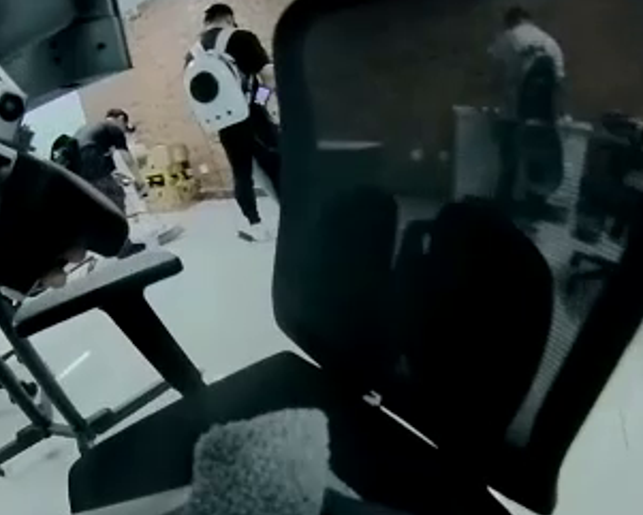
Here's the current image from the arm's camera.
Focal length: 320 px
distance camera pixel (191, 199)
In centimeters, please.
~383.0cm.
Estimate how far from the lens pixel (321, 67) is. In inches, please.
~16.6in.
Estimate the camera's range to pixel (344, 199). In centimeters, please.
~41.4cm.
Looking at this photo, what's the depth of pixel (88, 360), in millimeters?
~1270mm.
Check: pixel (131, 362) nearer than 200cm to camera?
Yep.
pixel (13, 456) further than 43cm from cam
Yep.
